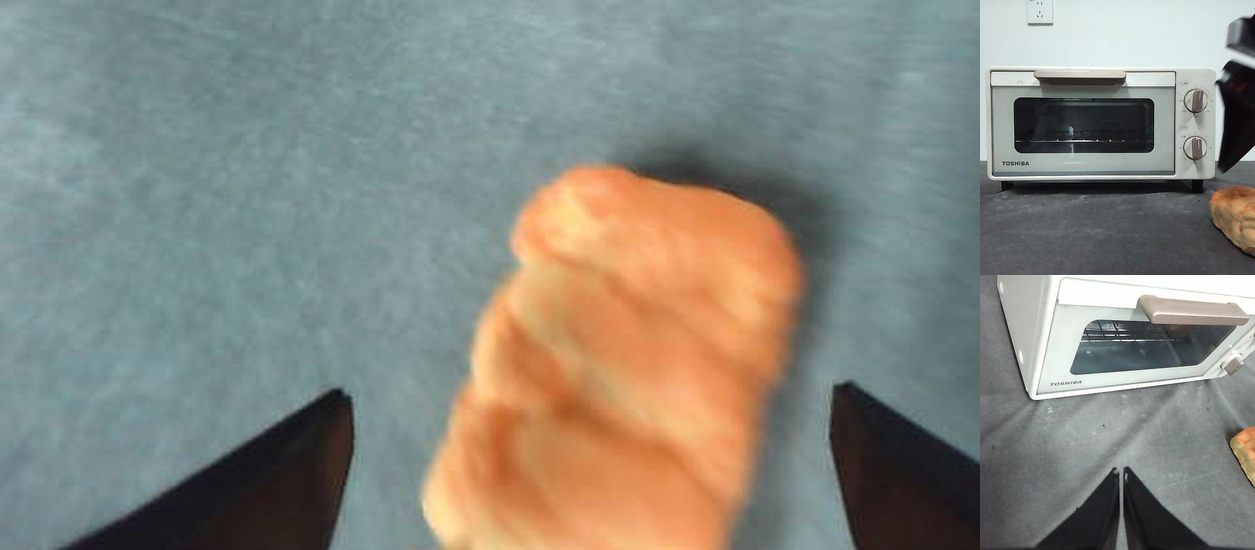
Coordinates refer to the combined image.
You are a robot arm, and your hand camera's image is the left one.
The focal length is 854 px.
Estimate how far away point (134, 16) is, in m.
0.226
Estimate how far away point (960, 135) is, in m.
0.183
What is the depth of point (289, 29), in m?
0.217
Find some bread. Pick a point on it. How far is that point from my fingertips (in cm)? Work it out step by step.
Where the fingertips would meet: pixel (597, 415), depth: about 12.3 cm
Bread: pixel (604, 413), depth: about 15.0 cm
Forward = object depth - fingertip depth = 15.0 - 12.3 = 2.7 cm
Right of the fingertips: about 0.2 cm
Down from the fingertips: about 0.6 cm
Total distance = sqrt(forward^2 + right^2 + down^2) = sqrt(2.7^2 + 0.2^2 + 0.6^2) = 2.8 cm
